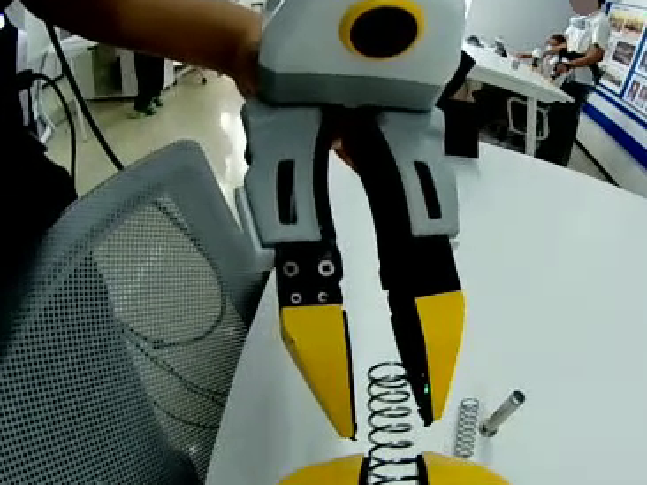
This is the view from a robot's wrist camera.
<question>What's the range from the camera to point (287, 202) in mm? A rough figure will do.</question>
<answer>Approx. 137 mm.</answer>
<question>Of point (281, 376) and point (391, 119), which has the smaller depth?</question>
<answer>Point (391, 119).</answer>
<question>How much further from the lens than point (419, 222) is point (227, 137) in mm? A rough figure will do.</question>
<answer>Approx. 2371 mm.</answer>
<question>What depth does the camera see point (418, 177) at in mm? A rough figure will do.</question>
<answer>Approx. 144 mm.</answer>
<question>How far away does point (423, 404) sit from the point where this was shot in mm? A rough figure will do.</question>
<answer>Approx. 126 mm.</answer>
